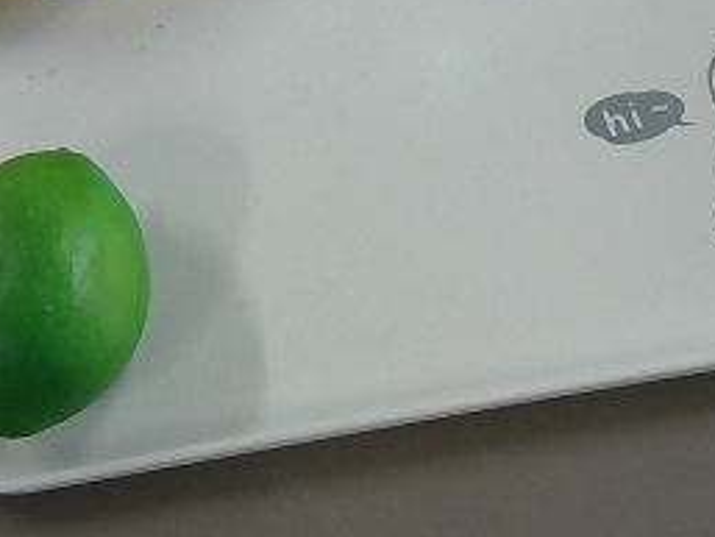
**Question:** Give me the depth of the point at (457, 201). Roughly is fine.
**Answer:** 14 inches

**Question:** Check: the point at (171, 340) nearer than 6 inches to camera? Yes or no?
**Answer:** no

**Question:** What distance separates the point at (429, 182) from the camera? Roughly is fine.
**Answer:** 14 inches

**Question:** distance camera the point at (357, 43)
Roughly is fine.
**Answer:** 15 inches

**Question:** For this image, determine the depth of the point at (696, 313). Roughly is fine.
**Answer:** 13 inches

**Question:** What is the distance between the camera and the point at (324, 159)? Roughly is fine.
**Answer:** 14 inches

